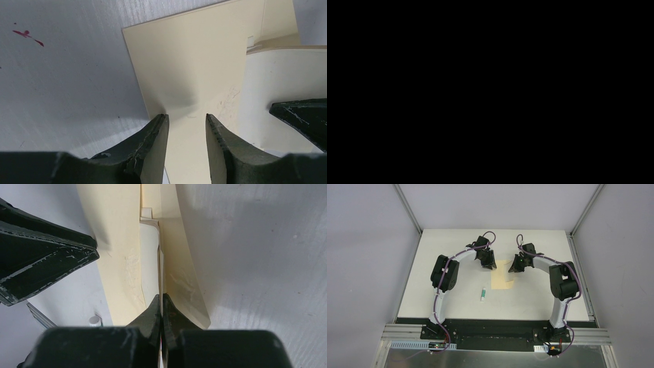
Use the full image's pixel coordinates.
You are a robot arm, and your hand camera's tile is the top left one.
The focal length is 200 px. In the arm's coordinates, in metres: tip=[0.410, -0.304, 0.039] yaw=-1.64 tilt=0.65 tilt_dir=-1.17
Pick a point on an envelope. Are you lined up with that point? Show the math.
Envelope: pixel (193, 60)
Going straight down, the gripper lands at: (178, 109)
Offset right in the picture ≈ 0.013 m
Offset up in the picture ≈ 0.039 m
Picture right, in the arm's axes = (cos(yaw), sin(yaw)) = (cos(-1.64), sin(-1.64)) = (-0.069, -0.998)
Picture up, in the arm's axes = (-sin(yaw), cos(yaw)) = (0.998, -0.069)
Move = offset right × picture right + offset up × picture up = 0.013 × (-0.069, -0.998) + 0.039 × (0.998, -0.069) = (0.038, -0.016) m
Goal = tip + move = (0.410, -0.304) + (0.038, -0.016) = (0.448, -0.320) m
Distance to move = √(0.038² + (-0.016)²) = 0.041 m
Lined up (within 0.02 m)? 0.041 ≥ 0.02, so no
